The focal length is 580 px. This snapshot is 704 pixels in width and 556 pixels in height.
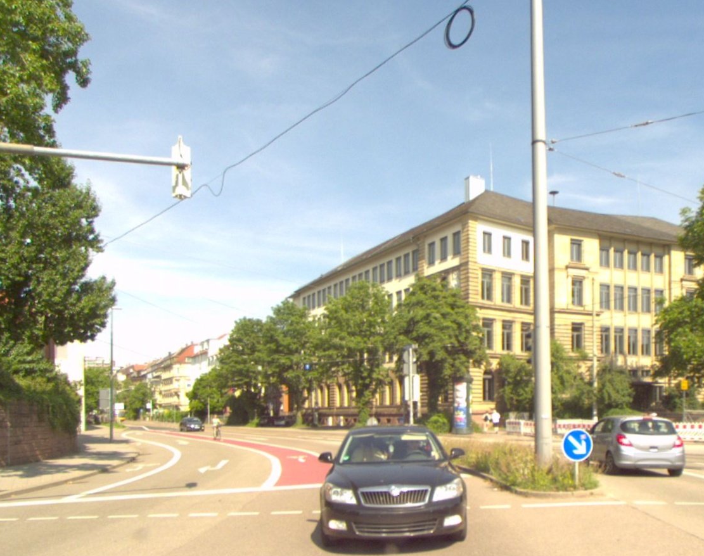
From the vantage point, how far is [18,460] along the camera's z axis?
20377 mm

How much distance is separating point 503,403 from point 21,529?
45391 mm

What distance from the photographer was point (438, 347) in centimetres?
4205

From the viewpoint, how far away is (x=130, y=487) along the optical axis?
15.1 meters

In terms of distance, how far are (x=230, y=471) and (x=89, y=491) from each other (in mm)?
4646

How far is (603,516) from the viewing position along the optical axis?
7.99 metres

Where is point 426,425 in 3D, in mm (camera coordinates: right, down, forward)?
(6153, 11818, 45384)

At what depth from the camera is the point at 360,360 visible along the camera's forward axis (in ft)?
203

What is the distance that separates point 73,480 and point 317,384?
50994 millimetres

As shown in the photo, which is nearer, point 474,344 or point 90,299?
point 90,299

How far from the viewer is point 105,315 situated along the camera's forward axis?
109 feet

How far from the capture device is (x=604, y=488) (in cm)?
1090

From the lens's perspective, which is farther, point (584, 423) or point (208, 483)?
point (584, 423)

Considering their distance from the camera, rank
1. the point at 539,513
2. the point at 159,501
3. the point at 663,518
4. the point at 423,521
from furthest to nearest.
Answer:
the point at 159,501 > the point at 539,513 > the point at 663,518 > the point at 423,521

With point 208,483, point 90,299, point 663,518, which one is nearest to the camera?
point 663,518

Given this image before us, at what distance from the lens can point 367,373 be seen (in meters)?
54.0

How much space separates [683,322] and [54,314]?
41745 millimetres

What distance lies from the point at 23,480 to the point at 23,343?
1687 cm

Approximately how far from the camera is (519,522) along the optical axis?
7954 millimetres

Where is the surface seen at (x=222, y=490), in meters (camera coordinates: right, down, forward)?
(-3.13, 5.10, 13.63)

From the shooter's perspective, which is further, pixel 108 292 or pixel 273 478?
pixel 108 292

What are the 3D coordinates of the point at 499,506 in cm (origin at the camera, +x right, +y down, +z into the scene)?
(259, 395, 935)

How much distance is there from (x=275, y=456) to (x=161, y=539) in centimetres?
1617
